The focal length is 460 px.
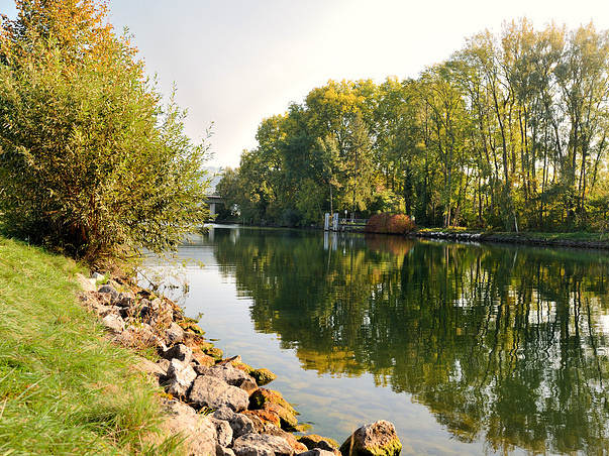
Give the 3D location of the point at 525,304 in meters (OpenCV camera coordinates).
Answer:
(6.81, 2.35, 14.28)

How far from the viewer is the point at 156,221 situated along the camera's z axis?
12.0m

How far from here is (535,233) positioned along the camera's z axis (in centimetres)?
4382

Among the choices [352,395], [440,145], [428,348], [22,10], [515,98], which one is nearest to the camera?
[352,395]

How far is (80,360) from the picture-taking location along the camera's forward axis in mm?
4528

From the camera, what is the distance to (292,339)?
10189mm

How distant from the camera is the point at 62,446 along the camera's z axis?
289cm

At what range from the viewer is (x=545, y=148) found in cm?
4497

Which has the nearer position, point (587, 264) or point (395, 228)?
point (587, 264)

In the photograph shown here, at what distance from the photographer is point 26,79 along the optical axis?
10.6 meters

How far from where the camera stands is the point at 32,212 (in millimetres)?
11655

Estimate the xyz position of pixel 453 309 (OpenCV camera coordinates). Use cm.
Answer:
(431, 235, 1339)

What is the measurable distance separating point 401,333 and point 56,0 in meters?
19.5

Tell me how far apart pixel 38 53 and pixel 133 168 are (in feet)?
19.5

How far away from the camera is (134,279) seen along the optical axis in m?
15.0

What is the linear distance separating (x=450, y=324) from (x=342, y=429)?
6.26 meters

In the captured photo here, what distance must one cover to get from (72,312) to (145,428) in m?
3.84

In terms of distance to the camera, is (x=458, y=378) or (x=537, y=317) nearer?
(x=458, y=378)

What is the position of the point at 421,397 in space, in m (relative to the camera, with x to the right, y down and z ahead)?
(1.78, 2.59, 7.06)

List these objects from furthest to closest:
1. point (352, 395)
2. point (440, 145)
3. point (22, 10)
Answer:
1. point (440, 145)
2. point (22, 10)
3. point (352, 395)

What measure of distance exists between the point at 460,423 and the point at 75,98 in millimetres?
9868

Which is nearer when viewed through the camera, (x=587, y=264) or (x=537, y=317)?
(x=537, y=317)

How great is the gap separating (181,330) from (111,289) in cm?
258
